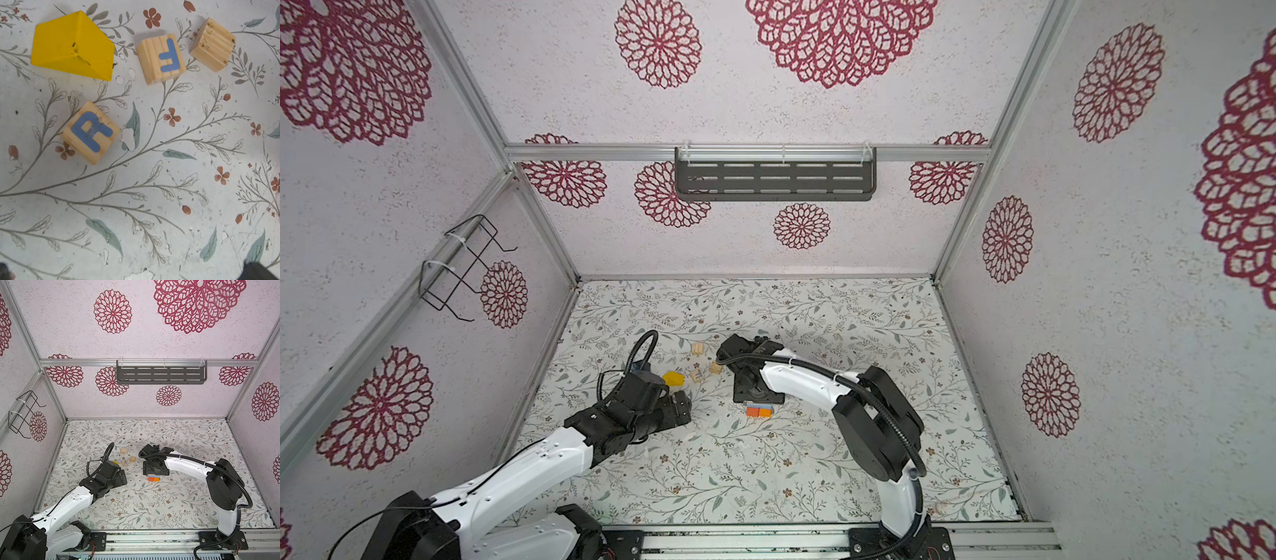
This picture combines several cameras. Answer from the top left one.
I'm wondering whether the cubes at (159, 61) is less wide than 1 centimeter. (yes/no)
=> No
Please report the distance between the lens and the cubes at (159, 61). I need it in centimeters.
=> 18.8 centimeters
